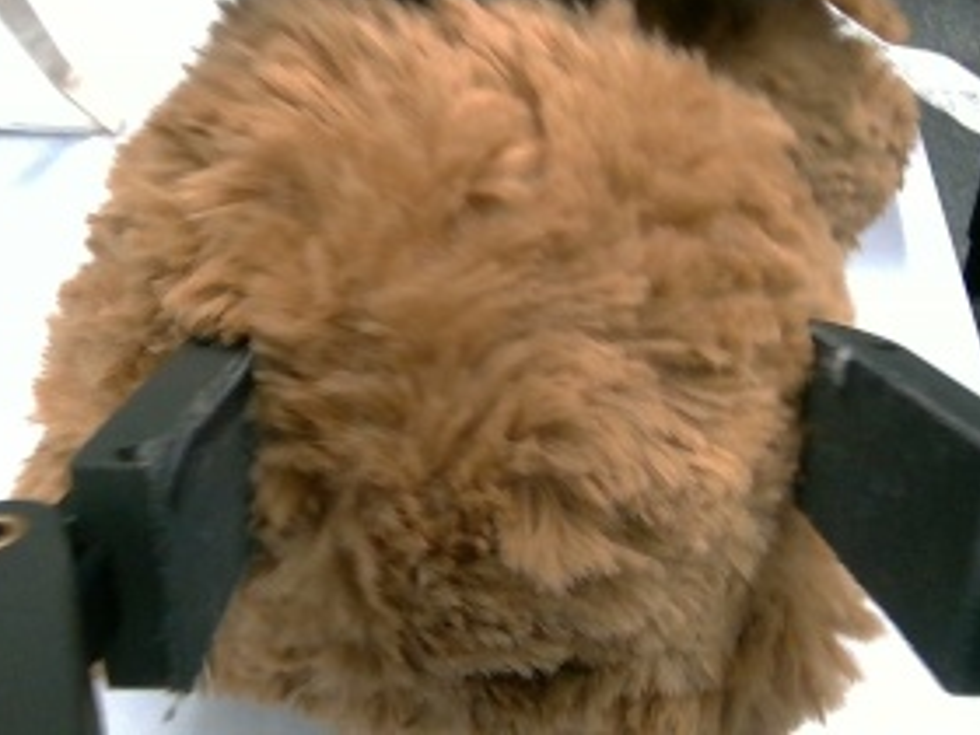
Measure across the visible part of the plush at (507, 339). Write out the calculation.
Physical span ≈ 9.8 cm
Endpoints: (49, 333), (808, 344)
Apparent span = sqrt((808 - 49)^2 + (344 - 333)^2) = 759 px
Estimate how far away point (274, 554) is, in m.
0.087
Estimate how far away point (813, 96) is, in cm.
11.6
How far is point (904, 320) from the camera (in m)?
0.214
